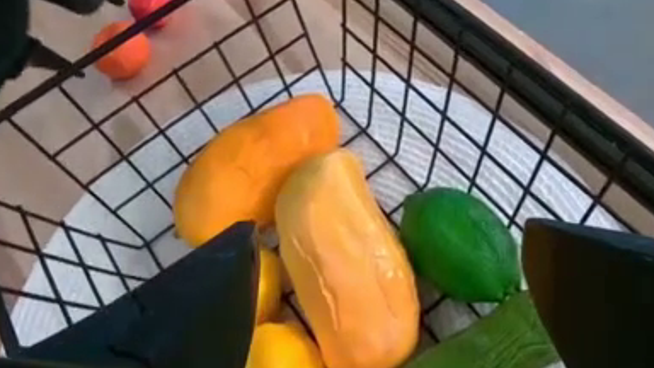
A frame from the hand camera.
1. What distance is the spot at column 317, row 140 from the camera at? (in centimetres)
Roughly 31.8 centimetres.
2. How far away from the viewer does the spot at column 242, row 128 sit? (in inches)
Roughly 12.6 inches.
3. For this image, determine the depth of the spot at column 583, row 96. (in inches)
Roughly 13.2 inches.
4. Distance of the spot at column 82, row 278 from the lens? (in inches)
Roughly 14.2 inches.
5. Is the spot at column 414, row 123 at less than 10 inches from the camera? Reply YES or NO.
NO.
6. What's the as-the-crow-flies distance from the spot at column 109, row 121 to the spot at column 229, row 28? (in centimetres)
Roughly 11.9 centimetres.
